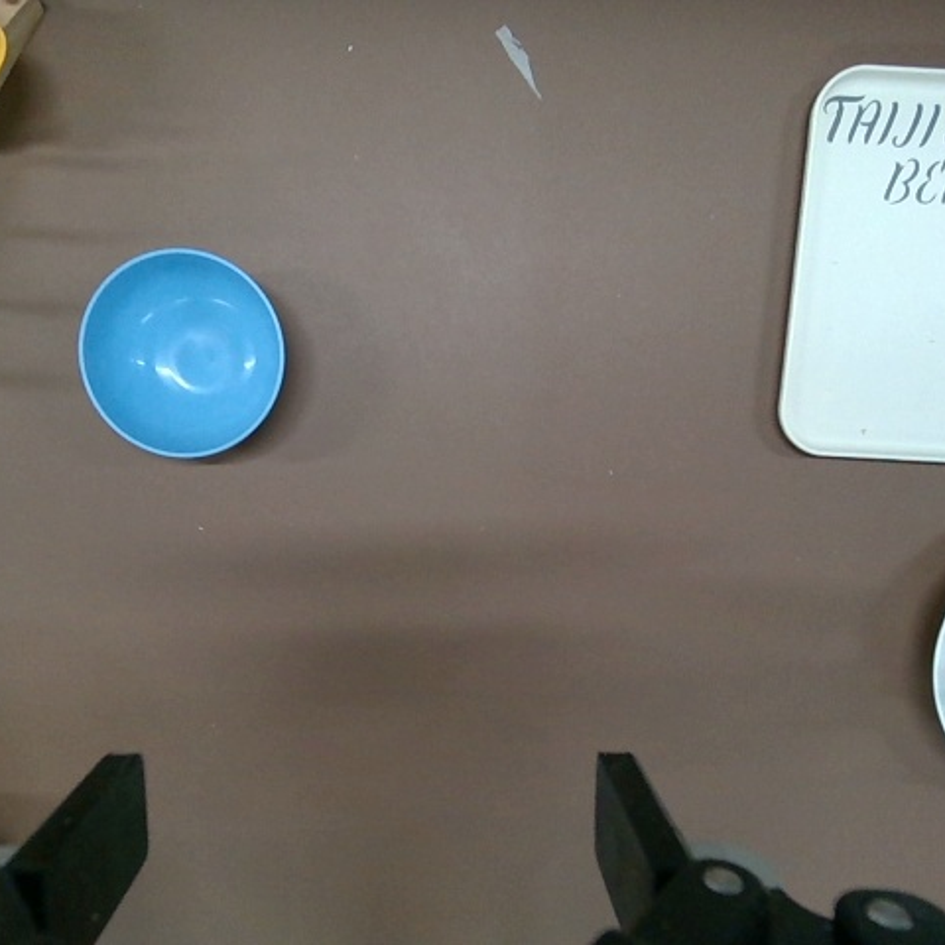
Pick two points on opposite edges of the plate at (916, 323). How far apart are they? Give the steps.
Physical size: about 26.5 cm
Edge pixels: (910, 458), (931, 69)
Size in pixels = sqrt((931 - 910)^2 + (458 - 69)^2) = 390 px
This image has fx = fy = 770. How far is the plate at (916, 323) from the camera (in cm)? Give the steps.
Depth = focal length * physical size / size in pixels = 770 * 26.5 / 390 = 52.3 cm
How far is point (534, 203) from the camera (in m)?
0.526
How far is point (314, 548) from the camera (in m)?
0.554
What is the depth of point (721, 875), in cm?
10.4
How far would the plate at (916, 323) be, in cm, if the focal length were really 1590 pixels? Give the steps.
Depth = focal length * physical size / size in pixels = 1590 * 26.5 / 390 = 108.0 cm
